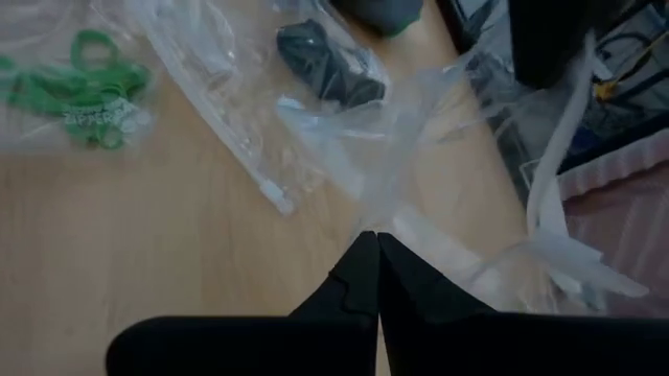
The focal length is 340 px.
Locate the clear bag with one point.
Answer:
[386,212]

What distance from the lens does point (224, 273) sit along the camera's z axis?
0.191 meters

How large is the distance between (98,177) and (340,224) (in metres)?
0.145

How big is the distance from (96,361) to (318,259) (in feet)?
0.402

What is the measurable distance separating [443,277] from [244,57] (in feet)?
0.765

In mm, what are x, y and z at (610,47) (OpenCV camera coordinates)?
(1848, -960, 2277)

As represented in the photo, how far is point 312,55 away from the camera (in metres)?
0.268

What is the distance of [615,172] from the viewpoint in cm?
75.3

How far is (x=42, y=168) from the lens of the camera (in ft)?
0.561

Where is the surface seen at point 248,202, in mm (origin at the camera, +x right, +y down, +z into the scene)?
(-56, 8, 214)

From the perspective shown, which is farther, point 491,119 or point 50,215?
point 491,119

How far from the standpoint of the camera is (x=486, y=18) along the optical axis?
41.0cm

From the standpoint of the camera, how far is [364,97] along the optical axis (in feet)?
0.915

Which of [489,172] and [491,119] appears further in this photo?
[491,119]

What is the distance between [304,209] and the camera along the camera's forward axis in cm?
23.0

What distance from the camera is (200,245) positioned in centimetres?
19.1

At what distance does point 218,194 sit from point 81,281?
8.0cm

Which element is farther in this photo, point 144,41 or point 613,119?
point 613,119
